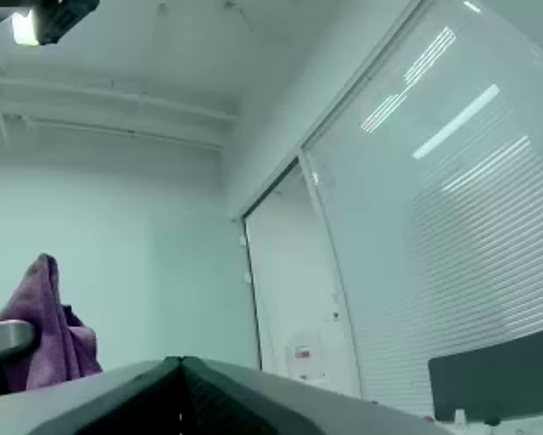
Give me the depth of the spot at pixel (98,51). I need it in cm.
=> ~188.2 cm
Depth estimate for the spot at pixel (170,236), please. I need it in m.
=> ~2.157 m
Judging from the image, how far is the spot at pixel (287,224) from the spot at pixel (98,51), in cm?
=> ~237.6 cm
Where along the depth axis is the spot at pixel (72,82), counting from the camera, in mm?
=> ~1977 mm
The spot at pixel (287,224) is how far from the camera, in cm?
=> ~227.7 cm
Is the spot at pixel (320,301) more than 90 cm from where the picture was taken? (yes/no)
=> Yes
